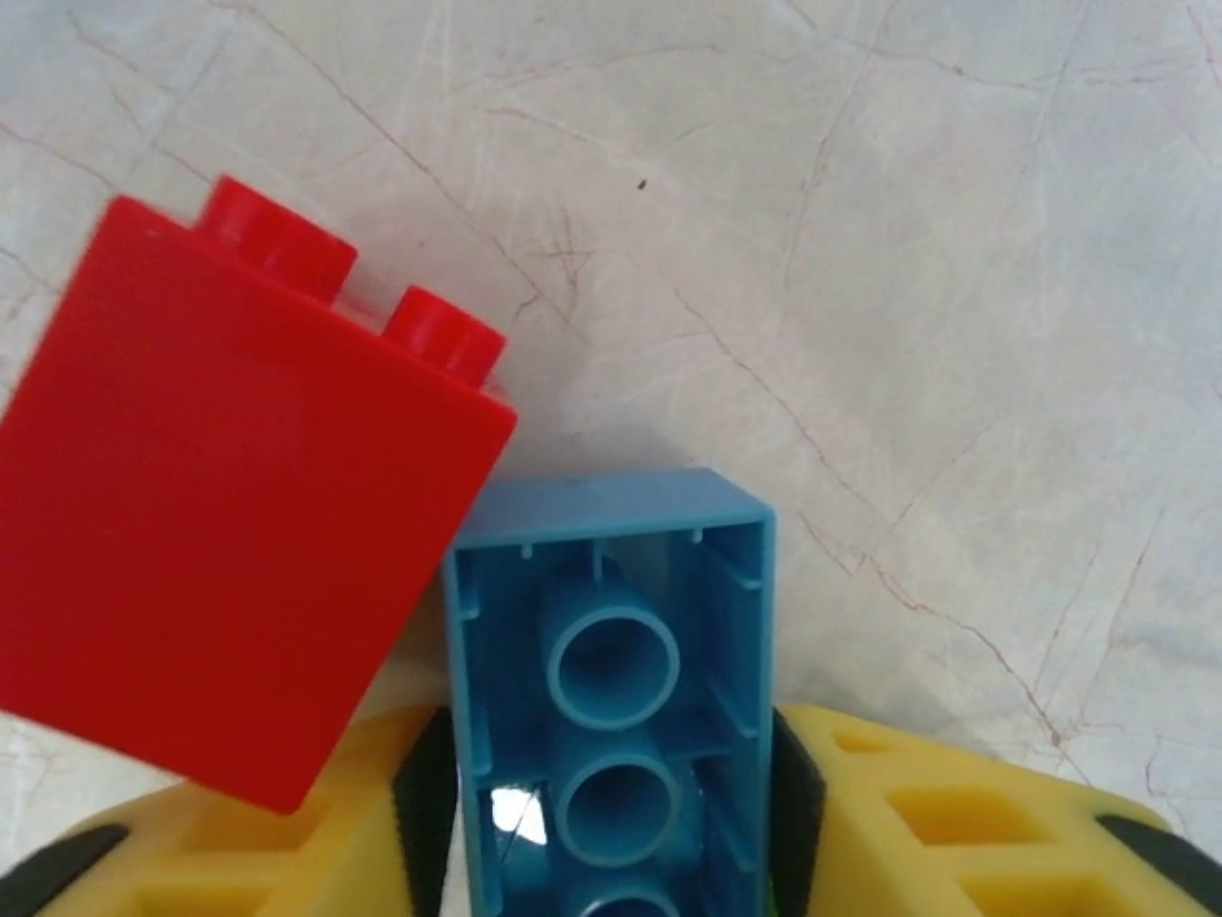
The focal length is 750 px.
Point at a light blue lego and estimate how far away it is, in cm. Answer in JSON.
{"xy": [608, 597], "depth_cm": 7.6}
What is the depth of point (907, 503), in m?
0.100
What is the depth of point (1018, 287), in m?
0.097
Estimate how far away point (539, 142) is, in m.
0.082
